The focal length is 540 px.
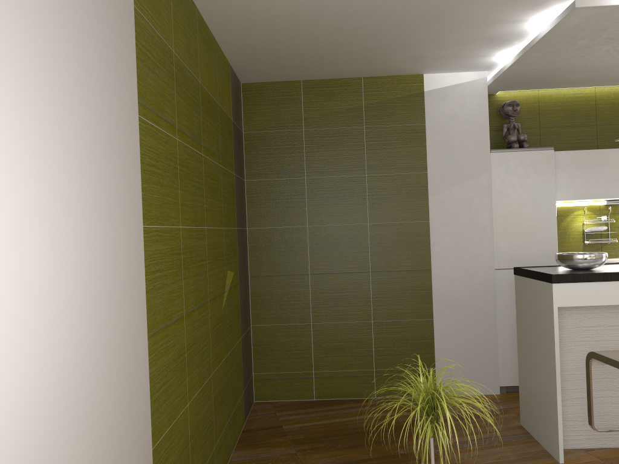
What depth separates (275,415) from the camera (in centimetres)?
426

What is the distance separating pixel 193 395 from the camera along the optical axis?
2633 millimetres

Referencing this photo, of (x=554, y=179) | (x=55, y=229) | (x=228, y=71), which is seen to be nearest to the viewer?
(x=55, y=229)

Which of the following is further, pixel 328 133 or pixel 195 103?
pixel 328 133

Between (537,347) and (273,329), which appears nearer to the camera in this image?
(537,347)

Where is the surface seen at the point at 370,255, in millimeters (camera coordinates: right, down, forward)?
(525, 204, 4587)

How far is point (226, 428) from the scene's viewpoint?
341 centimetres

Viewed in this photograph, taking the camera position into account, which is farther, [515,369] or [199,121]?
[515,369]

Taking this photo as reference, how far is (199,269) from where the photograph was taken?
2.86m

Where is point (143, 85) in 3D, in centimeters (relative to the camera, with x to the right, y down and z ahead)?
(-64, -57, 208)

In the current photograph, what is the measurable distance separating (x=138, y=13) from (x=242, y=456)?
2730mm

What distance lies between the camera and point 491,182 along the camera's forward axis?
180 inches

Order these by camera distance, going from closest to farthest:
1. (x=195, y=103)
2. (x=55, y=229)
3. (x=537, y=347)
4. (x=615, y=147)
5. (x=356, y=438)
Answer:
(x=55, y=229) → (x=195, y=103) → (x=537, y=347) → (x=356, y=438) → (x=615, y=147)

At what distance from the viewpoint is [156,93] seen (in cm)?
224

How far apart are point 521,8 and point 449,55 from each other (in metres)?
0.88

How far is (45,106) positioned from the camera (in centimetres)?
133

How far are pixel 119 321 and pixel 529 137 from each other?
4.38m

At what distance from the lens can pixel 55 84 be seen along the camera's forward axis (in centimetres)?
139

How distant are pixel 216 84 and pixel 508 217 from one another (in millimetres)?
2656

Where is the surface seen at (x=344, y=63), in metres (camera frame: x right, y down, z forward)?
(0.27, -1.32, 4.18)

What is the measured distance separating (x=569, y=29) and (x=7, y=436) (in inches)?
144

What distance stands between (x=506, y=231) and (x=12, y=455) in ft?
13.6

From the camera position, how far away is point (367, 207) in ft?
15.0
